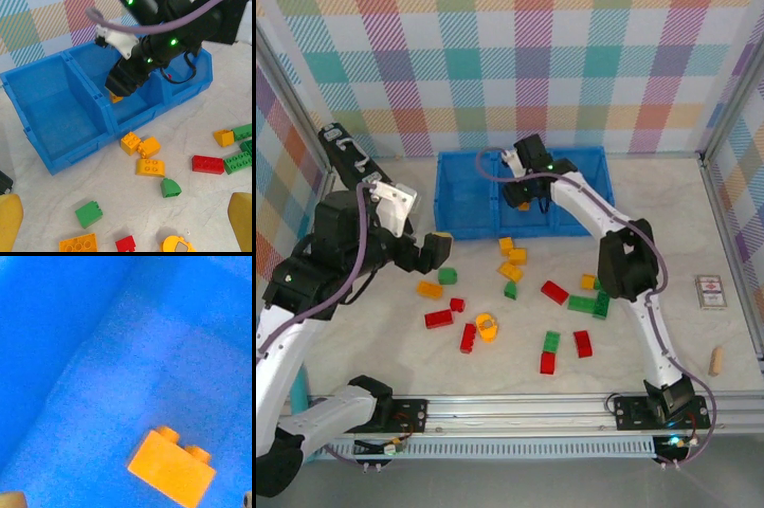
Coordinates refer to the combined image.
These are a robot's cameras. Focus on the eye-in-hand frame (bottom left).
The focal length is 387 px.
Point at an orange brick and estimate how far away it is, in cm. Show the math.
Pixel: (171, 469)
Opposite edges: (140, 443), (208, 488)
Size in the image = √((208 − 140)² + (488 − 443)²) = 82 px
True size ≈ 3.3 cm
Depth = focal length × true size / size in the image = 387 × 3.3 / 82 = 15.6 cm
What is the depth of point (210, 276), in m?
0.204
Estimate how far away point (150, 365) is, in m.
0.196
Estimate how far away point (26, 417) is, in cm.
17.0
